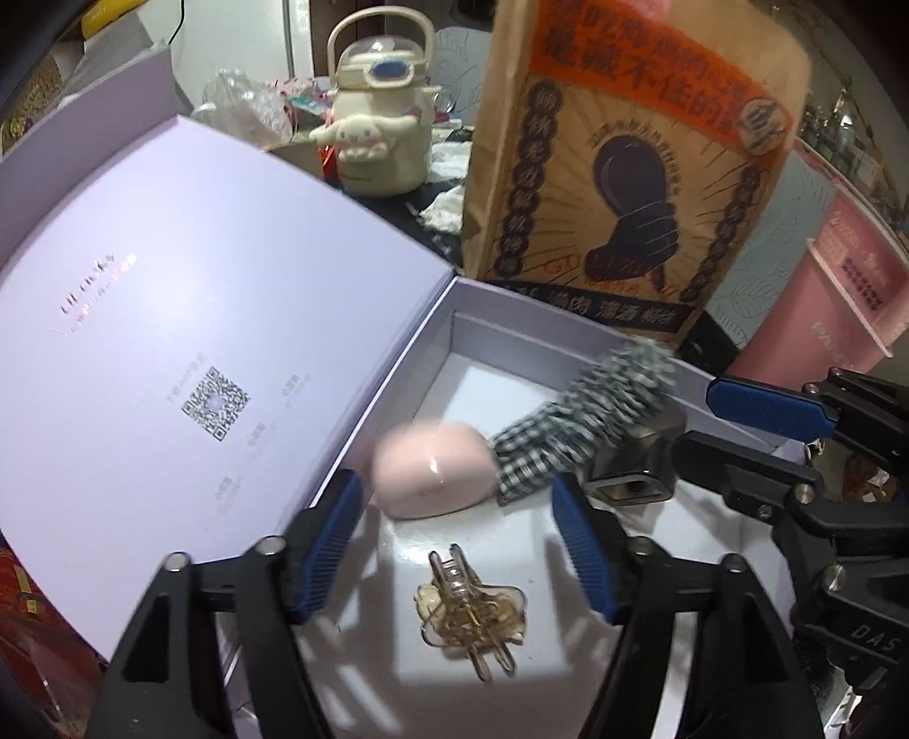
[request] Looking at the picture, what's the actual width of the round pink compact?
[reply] Maybe 4.9 centimetres.
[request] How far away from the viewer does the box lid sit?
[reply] Roughly 10.2 centimetres.
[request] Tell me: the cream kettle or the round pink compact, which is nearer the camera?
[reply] The round pink compact, I think.
